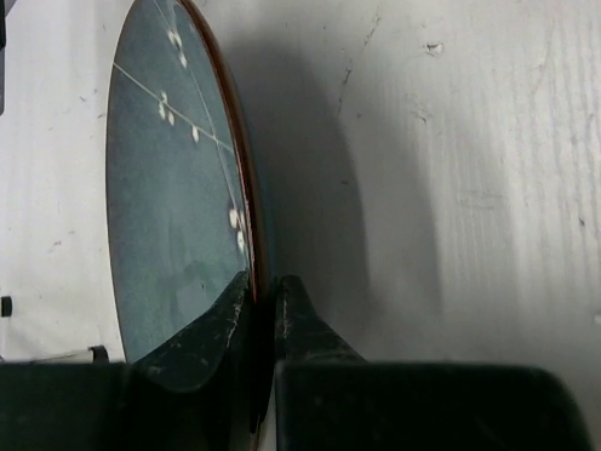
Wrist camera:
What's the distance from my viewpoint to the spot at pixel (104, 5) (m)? Roughly 0.339 metres
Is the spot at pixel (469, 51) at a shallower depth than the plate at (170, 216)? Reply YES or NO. YES
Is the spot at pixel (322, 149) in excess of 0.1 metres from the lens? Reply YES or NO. YES
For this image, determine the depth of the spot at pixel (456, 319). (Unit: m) Roughly 0.145 metres
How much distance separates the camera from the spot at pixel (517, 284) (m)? Roughly 0.132 metres
